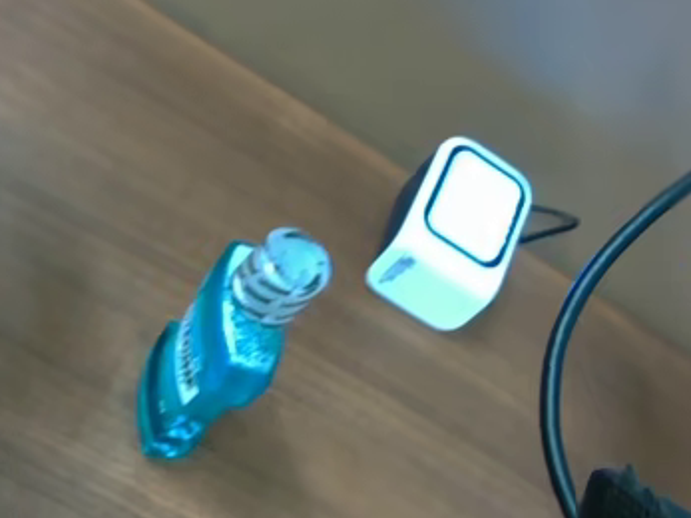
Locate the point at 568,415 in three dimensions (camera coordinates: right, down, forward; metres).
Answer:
(0.183, 0.130, 0.560)

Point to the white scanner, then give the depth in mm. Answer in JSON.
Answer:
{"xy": [457, 236], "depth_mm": 496}

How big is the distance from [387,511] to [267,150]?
29.5 cm

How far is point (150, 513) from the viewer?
1.125 feet

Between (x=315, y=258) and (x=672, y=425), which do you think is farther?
(x=672, y=425)

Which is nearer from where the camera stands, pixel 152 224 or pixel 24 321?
pixel 24 321

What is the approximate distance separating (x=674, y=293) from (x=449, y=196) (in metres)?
0.291

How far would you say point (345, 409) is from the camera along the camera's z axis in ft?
1.466

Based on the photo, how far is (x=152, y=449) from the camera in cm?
35.1

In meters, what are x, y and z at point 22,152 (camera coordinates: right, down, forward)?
(-0.219, -0.073, 0.416)

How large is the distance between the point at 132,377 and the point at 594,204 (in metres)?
0.436

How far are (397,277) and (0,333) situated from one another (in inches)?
11.06

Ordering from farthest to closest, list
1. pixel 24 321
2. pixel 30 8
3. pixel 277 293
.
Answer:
pixel 30 8 → pixel 24 321 → pixel 277 293

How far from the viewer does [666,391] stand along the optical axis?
0.647 meters

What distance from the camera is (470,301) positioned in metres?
0.499

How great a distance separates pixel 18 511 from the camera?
0.308 m

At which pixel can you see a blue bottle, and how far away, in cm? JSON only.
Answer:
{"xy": [216, 351], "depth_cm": 27.6}

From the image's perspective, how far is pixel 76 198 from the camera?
0.420 m

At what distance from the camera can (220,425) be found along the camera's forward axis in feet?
1.286
